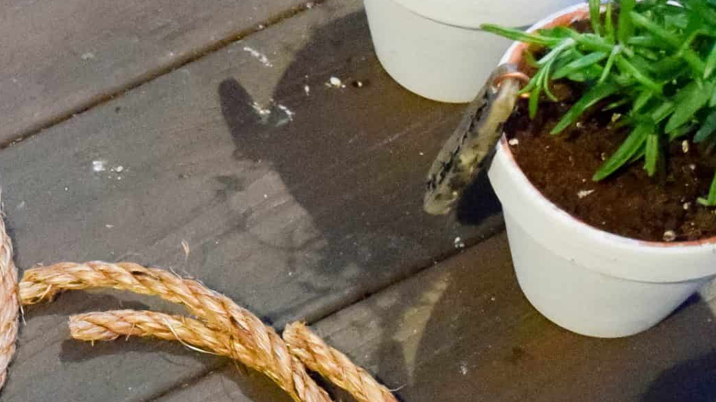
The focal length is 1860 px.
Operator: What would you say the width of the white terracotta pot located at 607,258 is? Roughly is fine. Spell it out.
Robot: Five inches
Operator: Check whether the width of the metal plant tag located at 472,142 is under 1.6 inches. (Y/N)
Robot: Y
